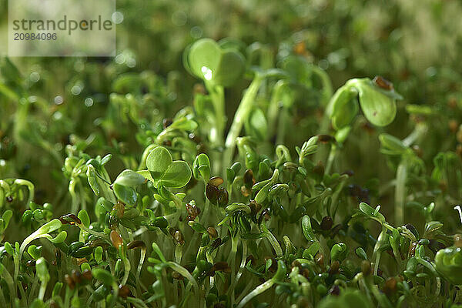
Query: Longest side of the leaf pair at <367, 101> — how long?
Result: 1.4 cm.
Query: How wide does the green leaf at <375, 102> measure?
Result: 0.6 cm.
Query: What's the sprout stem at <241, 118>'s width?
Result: 0.2 cm.
